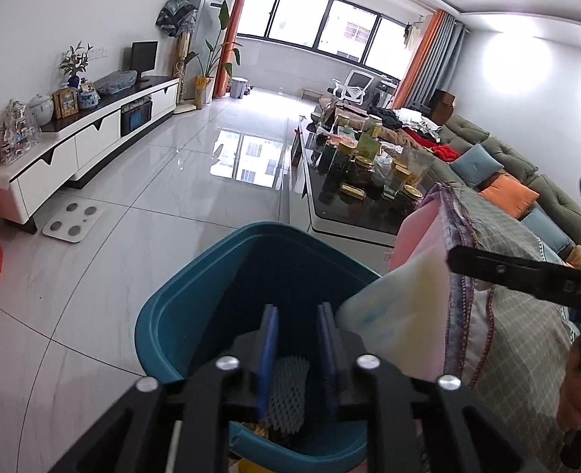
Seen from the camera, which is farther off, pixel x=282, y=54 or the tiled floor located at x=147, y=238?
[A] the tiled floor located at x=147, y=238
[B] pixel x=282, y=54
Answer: [B] pixel x=282, y=54
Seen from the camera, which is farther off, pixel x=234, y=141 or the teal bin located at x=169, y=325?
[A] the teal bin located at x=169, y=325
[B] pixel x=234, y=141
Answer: [B] pixel x=234, y=141
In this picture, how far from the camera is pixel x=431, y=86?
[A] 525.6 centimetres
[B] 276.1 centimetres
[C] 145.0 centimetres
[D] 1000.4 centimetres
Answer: [B] 276.1 centimetres
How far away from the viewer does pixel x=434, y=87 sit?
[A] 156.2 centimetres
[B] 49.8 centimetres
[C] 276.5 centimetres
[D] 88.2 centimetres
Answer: [C] 276.5 centimetres
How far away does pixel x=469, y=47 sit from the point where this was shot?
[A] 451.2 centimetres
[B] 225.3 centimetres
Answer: [B] 225.3 centimetres
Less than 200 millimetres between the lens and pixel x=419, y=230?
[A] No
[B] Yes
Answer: [A] No
